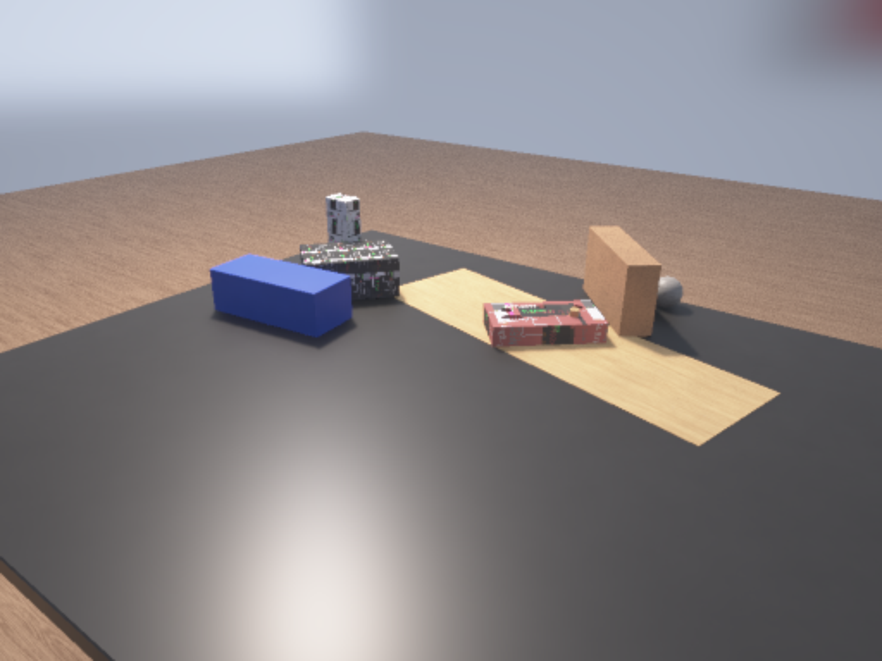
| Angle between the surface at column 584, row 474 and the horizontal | 0° |
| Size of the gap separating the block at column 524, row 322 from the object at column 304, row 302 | 0.230 metres |
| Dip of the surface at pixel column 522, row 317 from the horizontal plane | 1° |
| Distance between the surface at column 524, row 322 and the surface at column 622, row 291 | 0.170 metres |
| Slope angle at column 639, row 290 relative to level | 90° |
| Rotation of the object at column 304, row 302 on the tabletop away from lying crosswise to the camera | 29° |
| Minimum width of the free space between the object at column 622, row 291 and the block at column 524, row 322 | 0.028 metres |
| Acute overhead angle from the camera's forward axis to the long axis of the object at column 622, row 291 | 5° |
